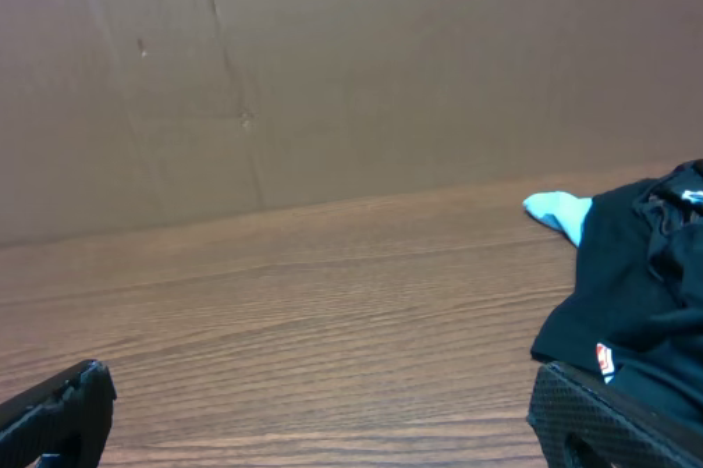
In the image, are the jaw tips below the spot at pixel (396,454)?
no
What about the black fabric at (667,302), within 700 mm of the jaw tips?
yes
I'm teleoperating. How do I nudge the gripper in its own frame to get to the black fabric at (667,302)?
252 mm to the right; 121 mm down; 203 mm forward
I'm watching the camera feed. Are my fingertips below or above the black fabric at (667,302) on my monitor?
below
